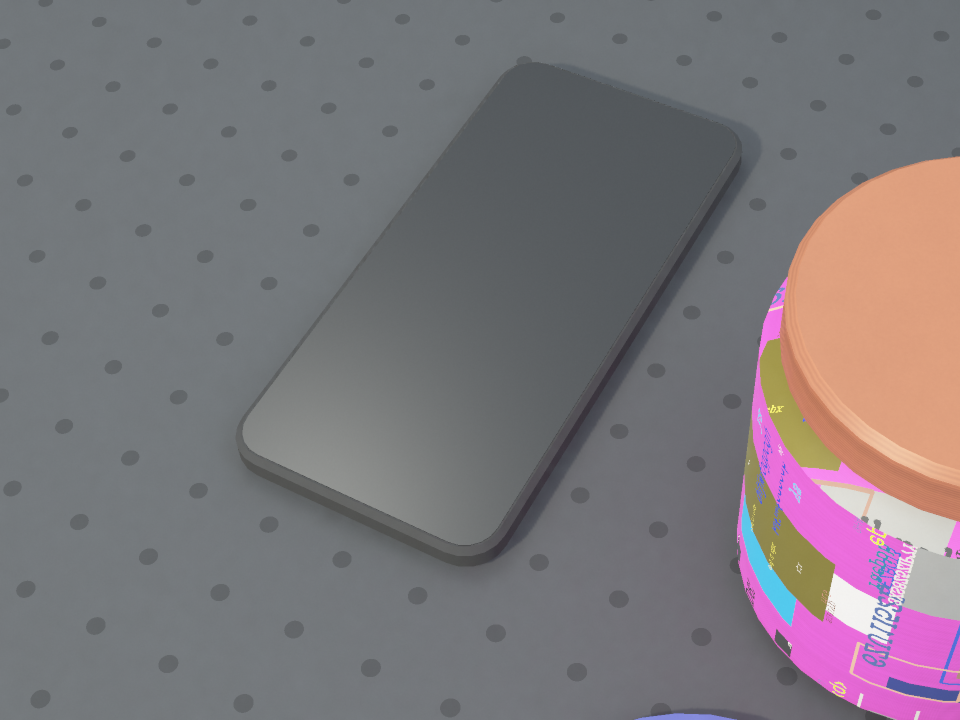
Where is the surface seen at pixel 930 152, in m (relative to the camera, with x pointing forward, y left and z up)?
(0.477, -0.126, 0.058)

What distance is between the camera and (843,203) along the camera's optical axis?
340mm

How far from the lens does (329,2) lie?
1.733ft

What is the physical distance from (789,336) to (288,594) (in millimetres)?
145

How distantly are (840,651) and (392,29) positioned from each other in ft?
0.818

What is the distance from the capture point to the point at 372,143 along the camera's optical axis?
491 millimetres

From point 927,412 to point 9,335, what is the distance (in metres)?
0.254

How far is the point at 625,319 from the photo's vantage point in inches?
17.23

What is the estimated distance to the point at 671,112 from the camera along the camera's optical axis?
1.576ft

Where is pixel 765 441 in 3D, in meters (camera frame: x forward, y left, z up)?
(0.343, -0.057, -0.016)

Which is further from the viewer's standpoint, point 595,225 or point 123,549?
point 595,225

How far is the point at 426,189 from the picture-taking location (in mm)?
468

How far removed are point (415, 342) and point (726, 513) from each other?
3.55 inches

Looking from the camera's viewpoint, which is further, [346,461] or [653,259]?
[653,259]

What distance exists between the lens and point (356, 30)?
20.47 inches

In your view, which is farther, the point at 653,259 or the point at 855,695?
the point at 653,259

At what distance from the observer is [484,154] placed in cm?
47.5
